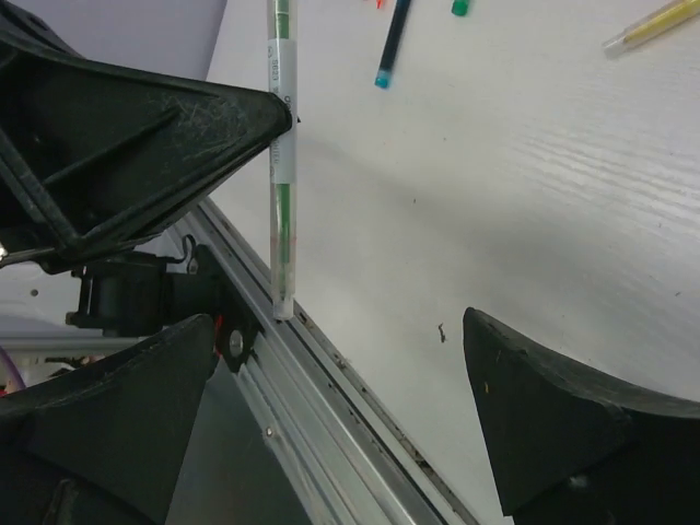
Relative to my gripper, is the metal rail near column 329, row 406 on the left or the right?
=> From what I can see, left.
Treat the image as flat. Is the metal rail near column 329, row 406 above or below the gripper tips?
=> In the image, the metal rail near column 329, row 406 is below the gripper tips.
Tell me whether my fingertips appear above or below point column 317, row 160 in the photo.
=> In the photo, the fingertips are below point column 317, row 160.
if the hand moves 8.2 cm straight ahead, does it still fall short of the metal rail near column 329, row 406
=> No
